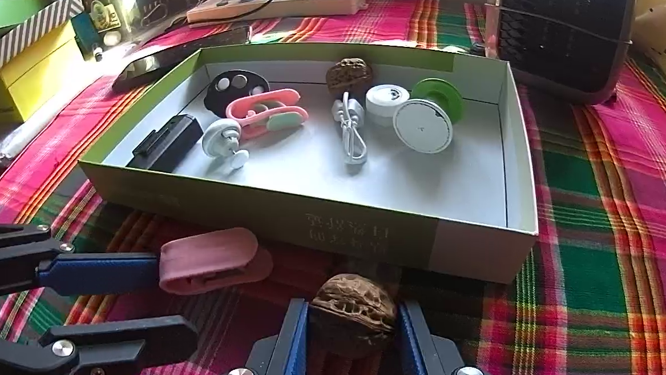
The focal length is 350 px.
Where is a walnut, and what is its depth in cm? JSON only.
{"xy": [351, 313], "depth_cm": 11.1}
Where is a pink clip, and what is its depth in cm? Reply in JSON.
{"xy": [208, 262], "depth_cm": 13.7}
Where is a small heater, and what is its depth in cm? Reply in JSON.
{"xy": [560, 6], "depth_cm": 18.4}
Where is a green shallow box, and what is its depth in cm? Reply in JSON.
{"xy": [386, 212], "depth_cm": 12.4}
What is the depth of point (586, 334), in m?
0.12
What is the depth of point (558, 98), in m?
0.24
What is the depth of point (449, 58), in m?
0.21
